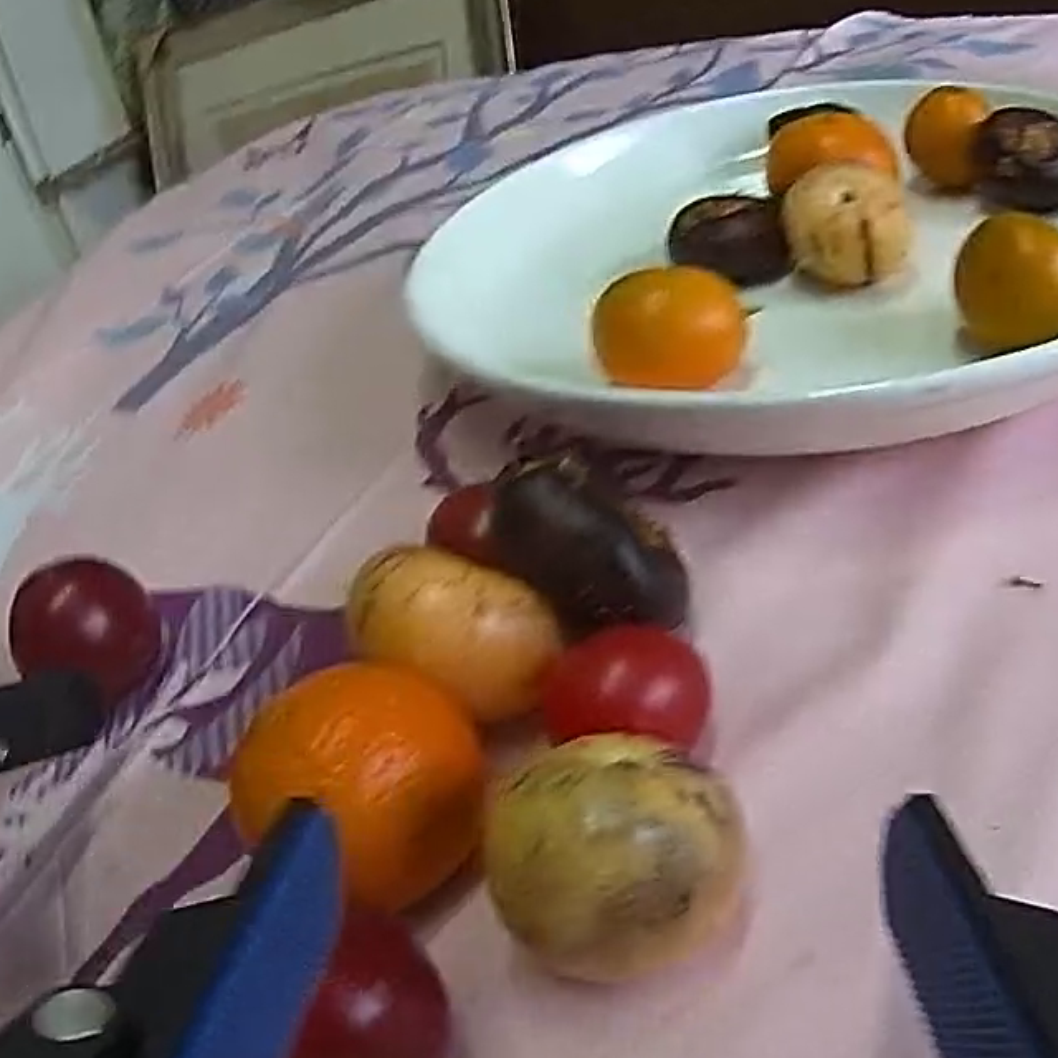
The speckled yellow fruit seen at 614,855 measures 3.9 centimeters across.
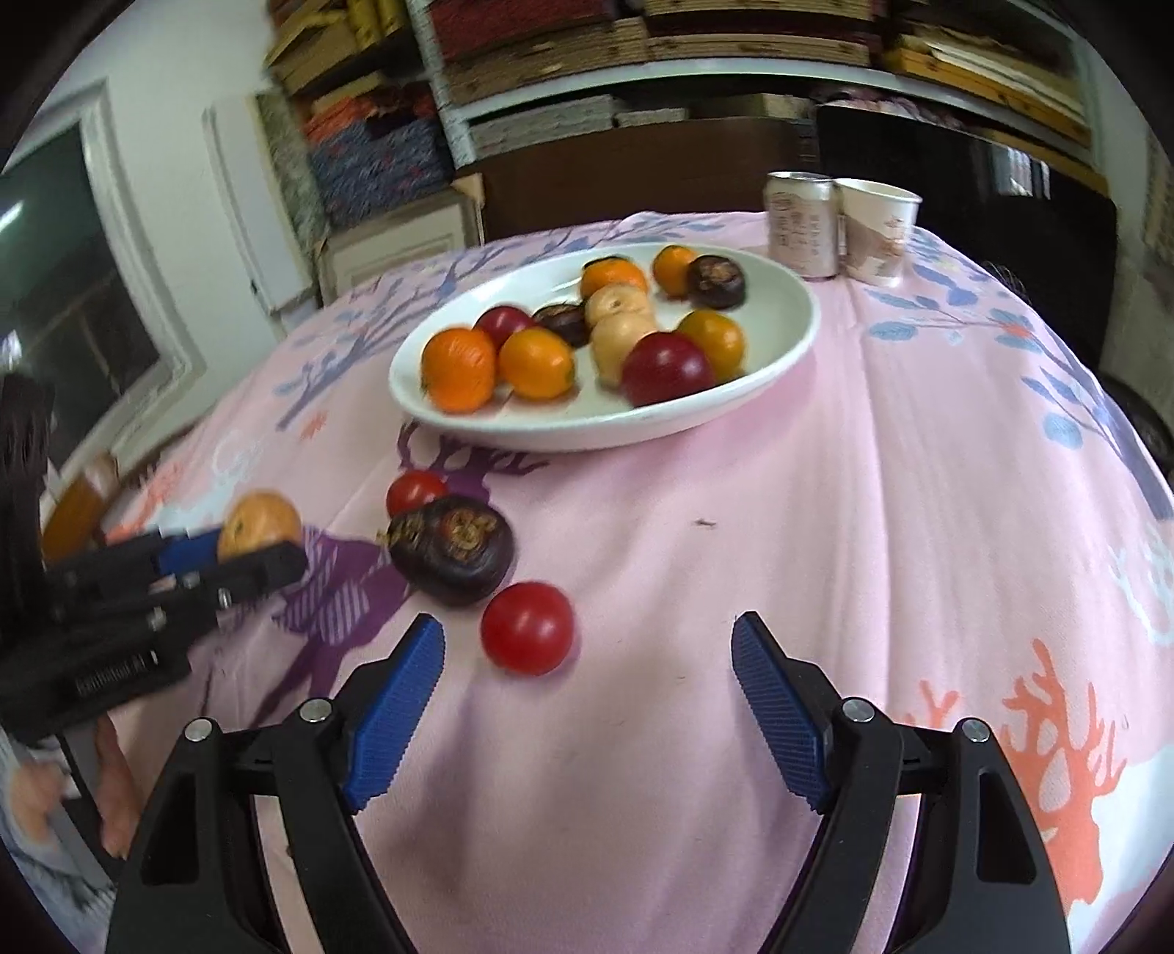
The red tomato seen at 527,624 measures 2.9 centimeters across.
